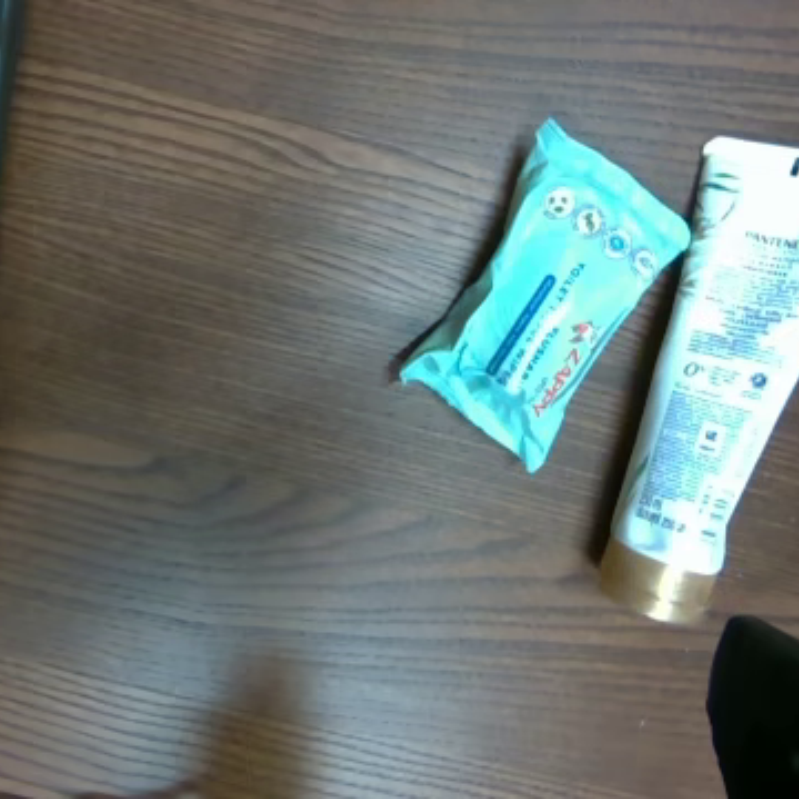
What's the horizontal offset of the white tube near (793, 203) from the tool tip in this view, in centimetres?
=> right 21.0
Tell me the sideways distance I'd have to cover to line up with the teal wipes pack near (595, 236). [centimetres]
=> right 11.6
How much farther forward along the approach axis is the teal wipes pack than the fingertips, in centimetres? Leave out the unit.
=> 23.3
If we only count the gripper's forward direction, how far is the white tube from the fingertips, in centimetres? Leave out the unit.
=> 25.3
